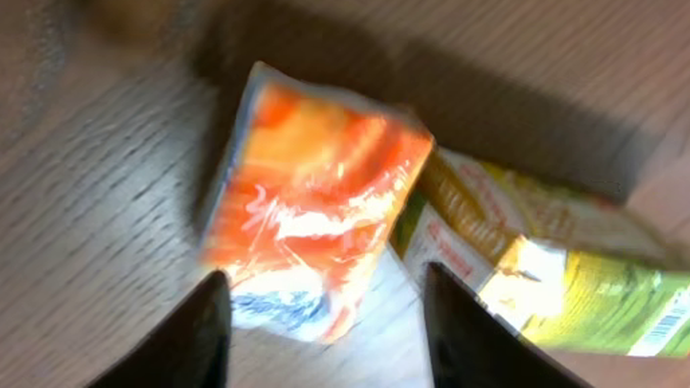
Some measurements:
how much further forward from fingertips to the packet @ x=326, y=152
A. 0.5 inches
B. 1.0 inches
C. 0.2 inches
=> B
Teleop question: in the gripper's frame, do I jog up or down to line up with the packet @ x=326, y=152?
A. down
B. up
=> B
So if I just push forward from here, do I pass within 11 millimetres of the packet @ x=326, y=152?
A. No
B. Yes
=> A
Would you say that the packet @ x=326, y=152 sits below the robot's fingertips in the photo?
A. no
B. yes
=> A
